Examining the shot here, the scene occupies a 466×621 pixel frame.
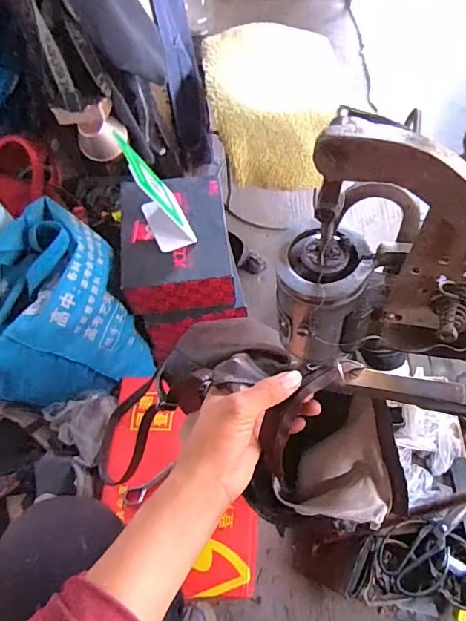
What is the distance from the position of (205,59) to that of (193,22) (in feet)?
0.837

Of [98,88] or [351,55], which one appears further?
[351,55]

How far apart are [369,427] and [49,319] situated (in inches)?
16.63

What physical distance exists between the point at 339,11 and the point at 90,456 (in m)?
1.283

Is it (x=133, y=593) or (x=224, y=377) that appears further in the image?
(x=224, y=377)

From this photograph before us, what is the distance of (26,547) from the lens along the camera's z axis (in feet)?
1.328

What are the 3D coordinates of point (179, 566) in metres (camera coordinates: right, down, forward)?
(-0.037, 0.193, 0.340)

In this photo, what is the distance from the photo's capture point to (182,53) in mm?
829

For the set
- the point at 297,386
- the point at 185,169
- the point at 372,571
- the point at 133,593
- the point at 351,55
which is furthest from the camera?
the point at 351,55

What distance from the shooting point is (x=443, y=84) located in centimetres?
115.6

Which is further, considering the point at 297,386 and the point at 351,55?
the point at 351,55

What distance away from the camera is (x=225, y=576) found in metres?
0.576

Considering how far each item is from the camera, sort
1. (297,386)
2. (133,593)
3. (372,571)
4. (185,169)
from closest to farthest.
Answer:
(133,593), (297,386), (372,571), (185,169)

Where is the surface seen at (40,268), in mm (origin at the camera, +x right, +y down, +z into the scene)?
(-246, -50, 660)

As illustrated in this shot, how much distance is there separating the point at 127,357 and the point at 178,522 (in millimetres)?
405

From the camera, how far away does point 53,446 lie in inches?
25.75

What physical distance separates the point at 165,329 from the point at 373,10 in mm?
1126

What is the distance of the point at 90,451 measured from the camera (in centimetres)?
65.1

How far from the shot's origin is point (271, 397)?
1.231ft

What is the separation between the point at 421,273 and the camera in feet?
0.812

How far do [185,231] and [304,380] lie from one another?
0.374m

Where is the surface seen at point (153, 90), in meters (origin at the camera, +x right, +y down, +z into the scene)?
(-0.118, -0.352, 0.810)

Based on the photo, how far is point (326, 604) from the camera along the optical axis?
635 millimetres
